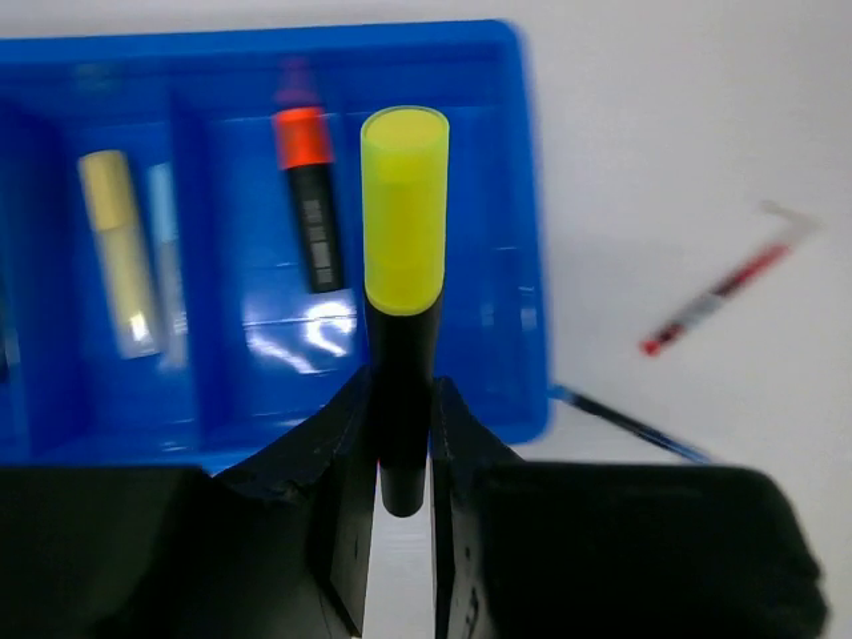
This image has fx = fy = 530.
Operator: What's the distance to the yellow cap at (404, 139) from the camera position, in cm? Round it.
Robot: 9 cm
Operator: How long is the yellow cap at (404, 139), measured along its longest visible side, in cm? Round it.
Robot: 4 cm
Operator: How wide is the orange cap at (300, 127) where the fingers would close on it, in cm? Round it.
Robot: 3 cm
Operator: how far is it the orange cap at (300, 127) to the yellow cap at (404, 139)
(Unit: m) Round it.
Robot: 0.23 m
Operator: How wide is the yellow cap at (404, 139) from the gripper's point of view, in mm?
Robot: 15 mm
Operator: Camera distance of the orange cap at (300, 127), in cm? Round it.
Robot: 30 cm
